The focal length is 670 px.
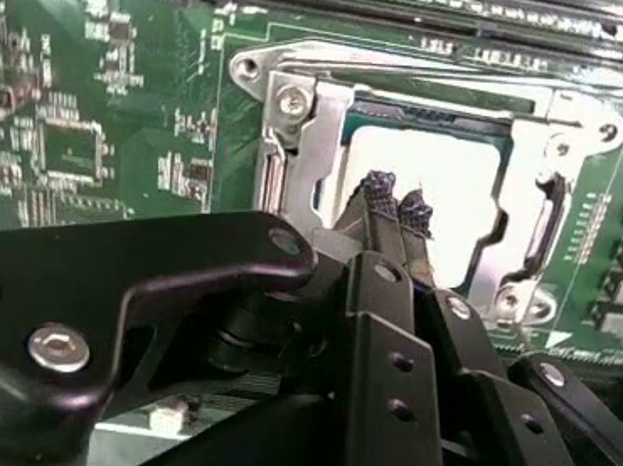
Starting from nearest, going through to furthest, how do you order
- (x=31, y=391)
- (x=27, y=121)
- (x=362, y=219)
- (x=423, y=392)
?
1. (x=31, y=391)
2. (x=423, y=392)
3. (x=362, y=219)
4. (x=27, y=121)

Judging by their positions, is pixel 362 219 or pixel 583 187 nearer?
pixel 362 219

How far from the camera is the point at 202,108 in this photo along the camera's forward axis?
6.93 inches

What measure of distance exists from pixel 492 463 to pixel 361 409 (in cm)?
2.2

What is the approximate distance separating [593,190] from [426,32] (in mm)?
64

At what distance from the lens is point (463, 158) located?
0.559ft

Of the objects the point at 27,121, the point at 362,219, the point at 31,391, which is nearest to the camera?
the point at 31,391

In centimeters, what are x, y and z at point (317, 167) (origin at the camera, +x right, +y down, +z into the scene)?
(0.2, -1.7, 17.5)

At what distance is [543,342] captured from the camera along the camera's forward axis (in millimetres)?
203

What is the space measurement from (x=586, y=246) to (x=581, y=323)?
2.7cm

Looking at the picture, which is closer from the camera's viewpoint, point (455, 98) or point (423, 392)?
point (423, 392)

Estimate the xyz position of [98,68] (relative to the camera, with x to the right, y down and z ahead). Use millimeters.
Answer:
(-54, -42, 173)

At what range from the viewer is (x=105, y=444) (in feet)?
0.690

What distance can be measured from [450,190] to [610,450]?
0.086 metres

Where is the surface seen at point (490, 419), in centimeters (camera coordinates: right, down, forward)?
(2.5, 2.6, 9.1)

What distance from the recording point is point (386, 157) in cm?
17.2

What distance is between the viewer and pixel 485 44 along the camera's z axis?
164 millimetres

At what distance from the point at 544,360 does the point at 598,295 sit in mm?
84

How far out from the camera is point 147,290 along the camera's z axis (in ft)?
0.286

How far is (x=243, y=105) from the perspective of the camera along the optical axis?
17.5cm

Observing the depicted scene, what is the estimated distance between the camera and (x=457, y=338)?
0.113 m
